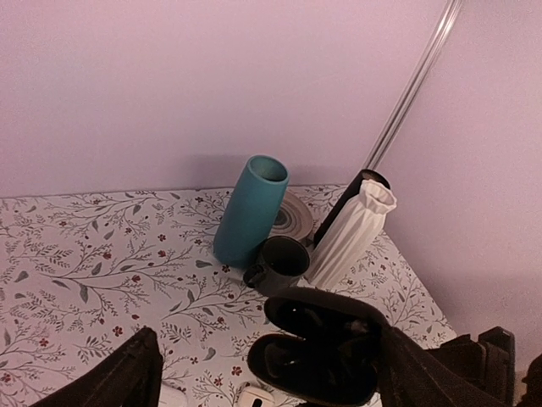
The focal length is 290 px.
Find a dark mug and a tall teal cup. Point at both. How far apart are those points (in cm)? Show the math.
Dark mug: pixel (283, 259), depth ≈ 53.3 cm
Tall teal cup: pixel (257, 198), depth ≈ 44.2 cm
Gap across the image ≈ 12.1 cm
Depth gap = 53.3 - 44.2 = 9.1 cm
Distance = √(gap across the image² + depth gap²) = √(12.1² + 9.1²) = 15.1 cm
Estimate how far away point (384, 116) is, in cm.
77.3
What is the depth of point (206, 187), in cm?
69.8
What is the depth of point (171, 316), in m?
0.434
